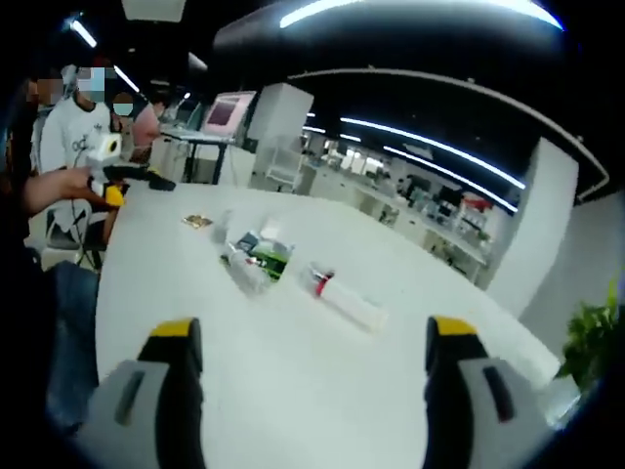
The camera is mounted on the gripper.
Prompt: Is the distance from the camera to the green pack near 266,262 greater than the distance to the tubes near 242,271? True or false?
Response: true

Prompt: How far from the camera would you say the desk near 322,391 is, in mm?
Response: I'd say 188 mm.

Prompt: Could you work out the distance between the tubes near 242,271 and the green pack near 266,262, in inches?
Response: ~3 in

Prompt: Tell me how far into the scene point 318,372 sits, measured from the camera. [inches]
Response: About 8 in from the camera.

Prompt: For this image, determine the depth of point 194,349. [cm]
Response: 8 cm.

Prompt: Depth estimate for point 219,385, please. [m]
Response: Maybe 0.15 m.

